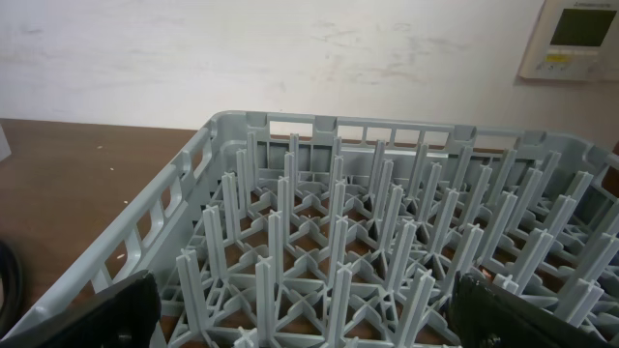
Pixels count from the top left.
Could you estimate how much farther the spot at (497, 37) is from the camera than the spot at (457, 299)? Reply in plain English.

Looks like 17.1 in.

What distance is the spot at (501, 216) from the camera at? Reply in plain English.

It's roughly 11.8 in from the lens.

Is the spot at (284, 116) nearer the camera than the spot at (373, 211) is?

no

